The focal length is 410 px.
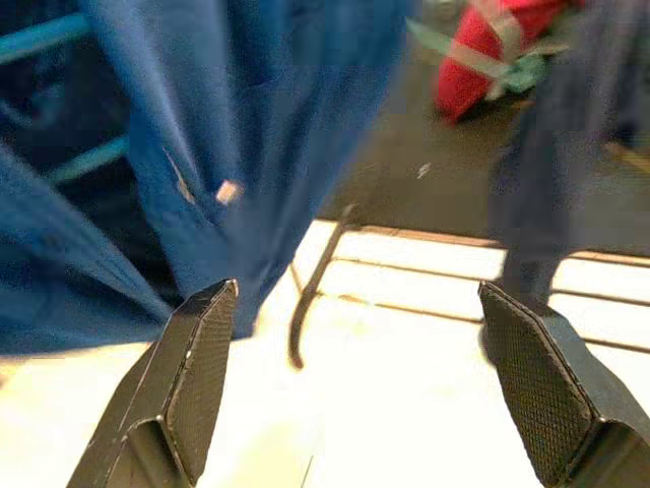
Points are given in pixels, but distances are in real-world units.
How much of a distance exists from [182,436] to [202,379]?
1.1 cm

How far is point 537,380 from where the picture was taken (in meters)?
0.082

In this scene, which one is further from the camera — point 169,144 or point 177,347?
point 169,144

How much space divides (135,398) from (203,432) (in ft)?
0.058

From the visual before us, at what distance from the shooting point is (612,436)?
0.219ft

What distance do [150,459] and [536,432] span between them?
7.2 cm

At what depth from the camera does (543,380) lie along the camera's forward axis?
0.080 m

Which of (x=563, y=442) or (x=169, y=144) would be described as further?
(x=169, y=144)

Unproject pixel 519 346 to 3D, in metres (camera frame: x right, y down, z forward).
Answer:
(0.043, 0.024, 0.091)

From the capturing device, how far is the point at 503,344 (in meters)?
0.100

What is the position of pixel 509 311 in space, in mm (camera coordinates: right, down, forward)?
(43, 17, 95)

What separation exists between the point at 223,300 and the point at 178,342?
2.1cm

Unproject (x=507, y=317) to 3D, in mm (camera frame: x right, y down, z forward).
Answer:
(43, 19, 96)

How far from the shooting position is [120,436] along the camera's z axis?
6.3cm

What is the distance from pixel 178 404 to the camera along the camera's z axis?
7.0cm

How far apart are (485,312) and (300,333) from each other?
716 millimetres

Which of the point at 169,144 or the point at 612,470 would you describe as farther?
the point at 169,144

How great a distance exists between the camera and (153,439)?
6.7 cm

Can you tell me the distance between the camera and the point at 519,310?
0.091 metres

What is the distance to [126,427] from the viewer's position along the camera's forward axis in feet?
0.213

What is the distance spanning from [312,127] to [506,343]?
152mm
